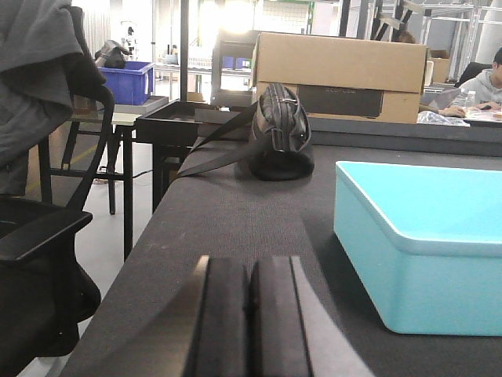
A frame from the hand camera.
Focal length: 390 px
Please work out how wide the cardboard box at (342,78) is. Measure in millimetres. Reply in plain English. It's about 212 mm across.
I'm curious how long the cardboard box at (342,78) is. Measure in millimetres. Reply in plain English. I'd say 467 mm.
For this image, determine the depth of the bag at (278,151). Measure in millimetres. Reply in plain English. Roughly 719 mm.
